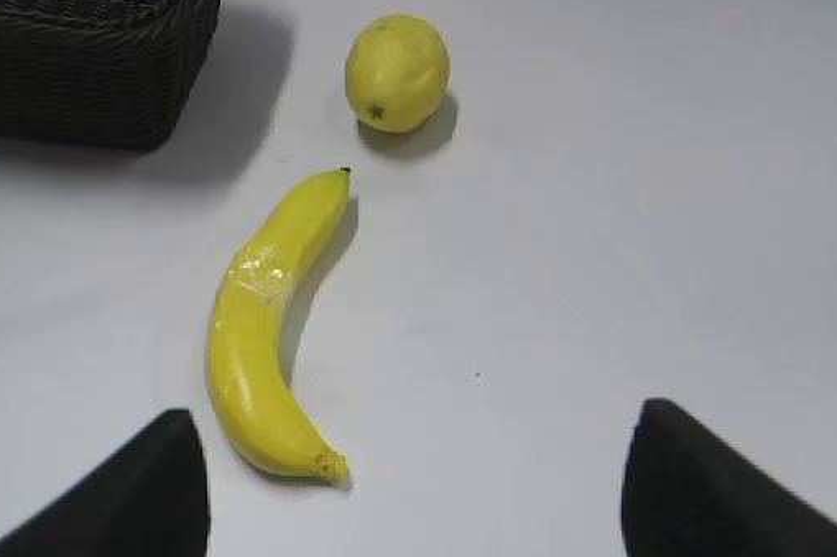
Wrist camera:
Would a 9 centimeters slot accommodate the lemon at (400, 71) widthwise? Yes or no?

Yes.

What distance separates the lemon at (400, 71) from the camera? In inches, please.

Around 18 inches.

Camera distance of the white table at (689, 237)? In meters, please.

Around 0.44 meters.

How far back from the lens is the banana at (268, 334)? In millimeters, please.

Around 375 millimeters.

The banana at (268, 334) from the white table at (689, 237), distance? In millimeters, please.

Around 233 millimeters.

